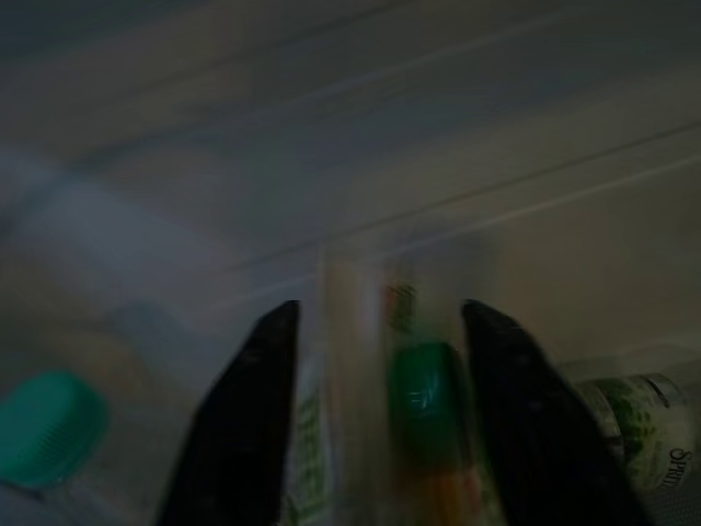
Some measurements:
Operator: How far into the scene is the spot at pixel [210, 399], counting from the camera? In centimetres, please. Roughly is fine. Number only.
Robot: 8
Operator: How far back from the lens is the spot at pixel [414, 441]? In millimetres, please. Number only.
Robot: 101
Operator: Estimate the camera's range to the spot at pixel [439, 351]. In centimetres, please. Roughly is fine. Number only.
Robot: 11
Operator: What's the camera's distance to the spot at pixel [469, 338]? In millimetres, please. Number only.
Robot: 95
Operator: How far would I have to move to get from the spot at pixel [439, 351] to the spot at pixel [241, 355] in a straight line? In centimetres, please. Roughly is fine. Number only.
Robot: 5
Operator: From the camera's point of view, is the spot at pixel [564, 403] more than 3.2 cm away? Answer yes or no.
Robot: Yes
